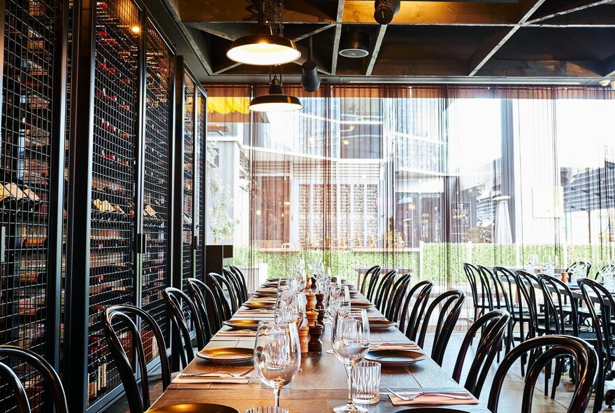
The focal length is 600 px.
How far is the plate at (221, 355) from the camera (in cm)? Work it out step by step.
Endpoints: (196, 355), (253, 355)
True size: about 22.0 cm
Size in the image = 253 - 196 = 57 px
Depth = focal length * true size / size in the image = 600 * 22.0 / 57 = 231.6 cm
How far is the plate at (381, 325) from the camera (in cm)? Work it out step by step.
Endpoints: (369, 326), (395, 325)
True size: about 13.0 cm
Size in the image = sqrt((395 - 369)^2 + (326 - 325)^2) = 26 px
Depth = focal length * true size / size in the image = 600 * 13.0 / 26 = 300.0 cm
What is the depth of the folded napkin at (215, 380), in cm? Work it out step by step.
Endpoints: (173, 379), (249, 380)
True size: about 24.2 cm
Size in the image = sqrt((249 - 173)^2 + (380 - 379)^2) = 76 px
Depth = focal length * true size / size in the image = 600 * 24.2 / 76 = 191.1 cm
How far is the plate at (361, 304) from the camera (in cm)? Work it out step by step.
Endpoints: (351, 307), (375, 305)
True size: about 15.8 cm
Size in the image = sqrt((375 - 351)^2 + (307 - 305)^2) = 24 px
Depth = focal length * true size / size in the image = 600 * 15.8 / 24 = 395.0 cm
